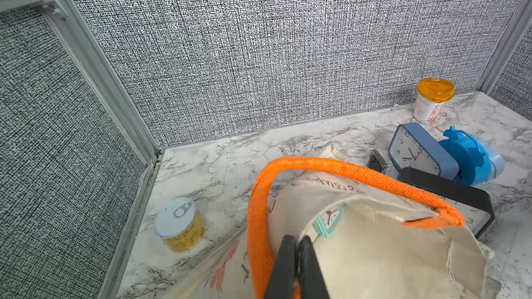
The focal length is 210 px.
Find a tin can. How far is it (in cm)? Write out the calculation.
Location: (178, 221)
Edges: (165, 206), (197, 242)
Span in pixels = √((197 - 165)² + (242 - 206)²) = 48 px
Real span ≈ 8.7 cm
Depth = focal length · real span / span in pixels = 210 · 8.7 / 48 = 38.1 cm
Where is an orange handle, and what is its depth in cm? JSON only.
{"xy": [359, 173], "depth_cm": 17.3}
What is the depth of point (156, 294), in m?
0.350
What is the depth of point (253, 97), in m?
0.619
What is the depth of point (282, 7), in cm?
50.6
